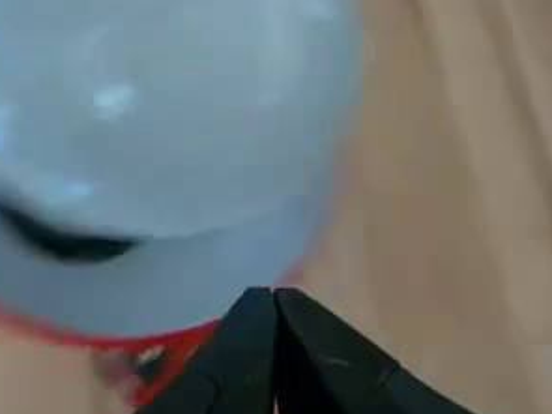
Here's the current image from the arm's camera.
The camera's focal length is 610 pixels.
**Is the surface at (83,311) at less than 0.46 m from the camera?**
Yes

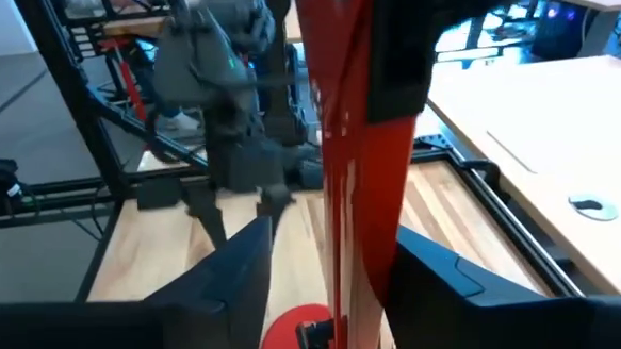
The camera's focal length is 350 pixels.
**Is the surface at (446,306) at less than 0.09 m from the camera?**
Yes

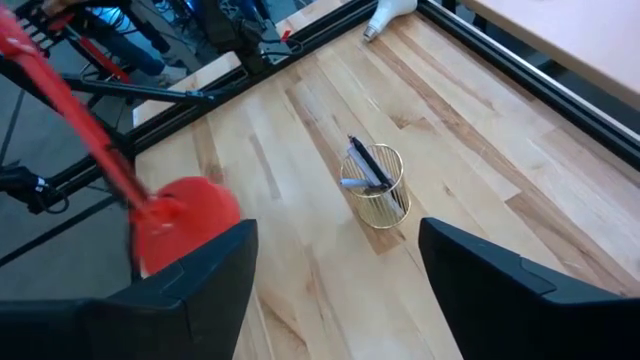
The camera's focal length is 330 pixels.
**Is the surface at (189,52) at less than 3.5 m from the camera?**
Yes

